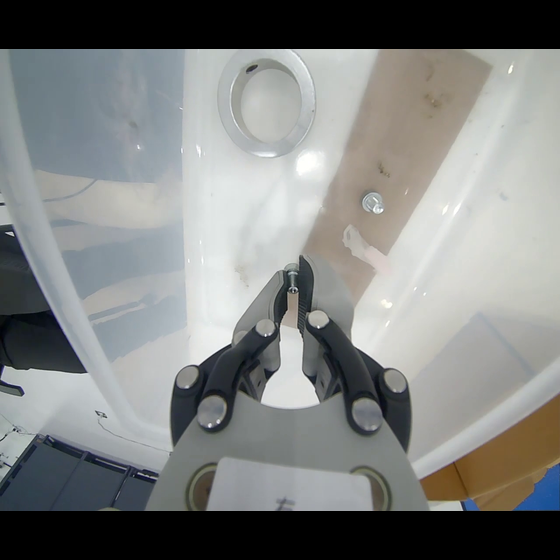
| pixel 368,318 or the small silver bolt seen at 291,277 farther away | Pixel 368,318 |
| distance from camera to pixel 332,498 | 4.2 centimetres |
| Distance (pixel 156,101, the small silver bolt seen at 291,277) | 12.6 centimetres |
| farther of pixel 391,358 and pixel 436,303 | Pixel 391,358 |
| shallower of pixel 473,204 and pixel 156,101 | Pixel 156,101 |
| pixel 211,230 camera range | 15.4 centimetres |
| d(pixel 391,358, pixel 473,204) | 16.3 centimetres |
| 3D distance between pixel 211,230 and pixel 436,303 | 19.4 centimetres |
